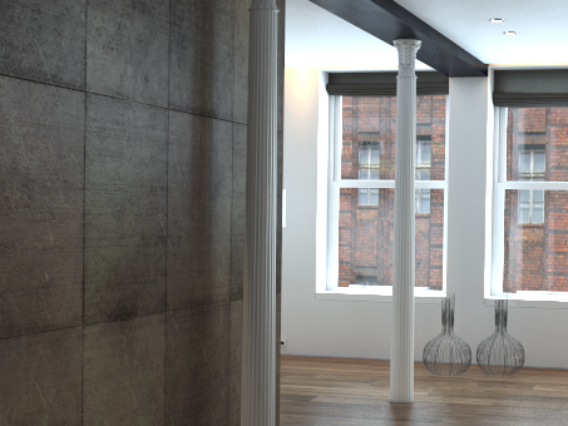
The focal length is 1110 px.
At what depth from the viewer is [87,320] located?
16.3 ft

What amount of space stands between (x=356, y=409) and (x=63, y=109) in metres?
4.46

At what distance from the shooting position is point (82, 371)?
16.2 ft

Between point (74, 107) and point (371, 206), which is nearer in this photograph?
point (74, 107)

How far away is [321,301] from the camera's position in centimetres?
1161

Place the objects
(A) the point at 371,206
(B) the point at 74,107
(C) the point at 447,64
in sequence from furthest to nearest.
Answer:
(A) the point at 371,206, (C) the point at 447,64, (B) the point at 74,107

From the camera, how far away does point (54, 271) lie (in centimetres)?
472

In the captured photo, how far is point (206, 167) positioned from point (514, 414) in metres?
3.56

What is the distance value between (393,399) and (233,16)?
3781 mm

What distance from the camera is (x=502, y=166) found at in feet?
37.0

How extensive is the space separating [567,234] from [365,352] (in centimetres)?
240

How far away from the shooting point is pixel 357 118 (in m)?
11.9

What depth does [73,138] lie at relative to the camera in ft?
15.9

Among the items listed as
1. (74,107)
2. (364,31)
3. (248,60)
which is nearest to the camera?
(74,107)

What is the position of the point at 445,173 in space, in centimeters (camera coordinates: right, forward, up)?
(168, 1150, 41)

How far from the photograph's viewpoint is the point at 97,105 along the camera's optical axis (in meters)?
5.02

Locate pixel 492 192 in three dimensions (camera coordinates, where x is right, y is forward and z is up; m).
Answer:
(2.13, 11.25, 0.21)

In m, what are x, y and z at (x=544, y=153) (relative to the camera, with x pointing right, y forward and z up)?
(2.65, 11.13, 0.61)

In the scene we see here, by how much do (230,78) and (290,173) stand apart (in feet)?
17.9

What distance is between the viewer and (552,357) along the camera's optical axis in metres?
10.7

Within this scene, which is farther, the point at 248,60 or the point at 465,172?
the point at 465,172

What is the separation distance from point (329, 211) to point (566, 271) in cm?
261

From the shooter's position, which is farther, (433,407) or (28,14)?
(433,407)
